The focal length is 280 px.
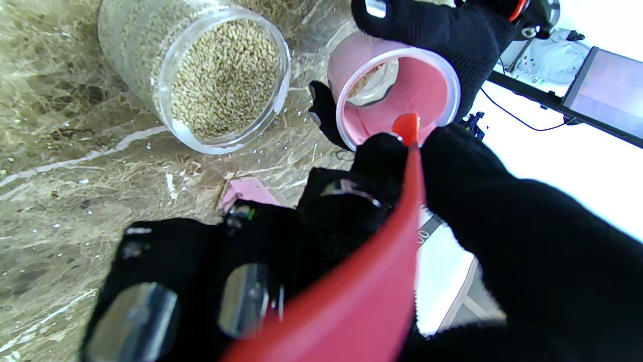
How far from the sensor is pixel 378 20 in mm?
144

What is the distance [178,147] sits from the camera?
260 mm

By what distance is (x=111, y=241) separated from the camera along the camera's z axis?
27.0 centimetres

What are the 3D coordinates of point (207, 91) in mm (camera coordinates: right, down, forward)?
(-58, -49, 151)

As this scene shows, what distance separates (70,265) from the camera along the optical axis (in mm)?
252

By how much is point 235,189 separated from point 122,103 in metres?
0.164

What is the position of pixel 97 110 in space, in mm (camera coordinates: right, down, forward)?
(-152, -49, 192)

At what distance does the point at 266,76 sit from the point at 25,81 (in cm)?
13.9

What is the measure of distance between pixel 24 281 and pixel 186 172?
0.159 m

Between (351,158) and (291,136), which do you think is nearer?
(291,136)

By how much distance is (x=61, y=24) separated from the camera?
15.2 centimetres

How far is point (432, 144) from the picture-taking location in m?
0.087

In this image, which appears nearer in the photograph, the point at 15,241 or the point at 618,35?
the point at 15,241

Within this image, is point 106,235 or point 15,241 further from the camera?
point 106,235

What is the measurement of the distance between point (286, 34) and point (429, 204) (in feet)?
0.812

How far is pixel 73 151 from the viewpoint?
0.645 ft

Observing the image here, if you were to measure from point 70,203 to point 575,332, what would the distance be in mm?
294

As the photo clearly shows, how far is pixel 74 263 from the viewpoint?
0.832 feet

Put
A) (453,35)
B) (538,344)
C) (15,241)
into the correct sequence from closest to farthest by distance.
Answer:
(538,344) → (453,35) → (15,241)

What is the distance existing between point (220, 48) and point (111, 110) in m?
0.115

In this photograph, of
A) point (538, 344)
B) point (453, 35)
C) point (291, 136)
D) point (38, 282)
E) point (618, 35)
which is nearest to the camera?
point (538, 344)

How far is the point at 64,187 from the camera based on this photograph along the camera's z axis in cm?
20.7

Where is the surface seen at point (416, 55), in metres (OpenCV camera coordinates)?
(0.057, -0.068, 0.150)
